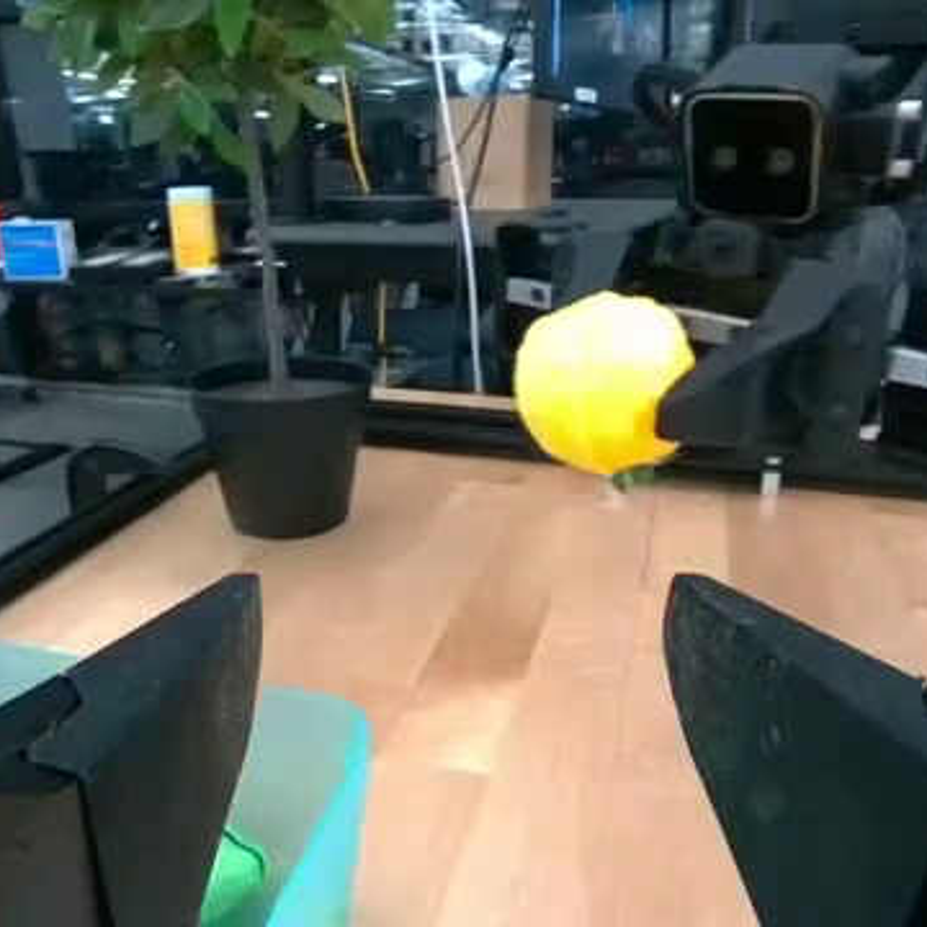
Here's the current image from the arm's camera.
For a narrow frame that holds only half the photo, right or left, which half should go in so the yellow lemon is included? right
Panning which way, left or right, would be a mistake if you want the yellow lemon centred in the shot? left
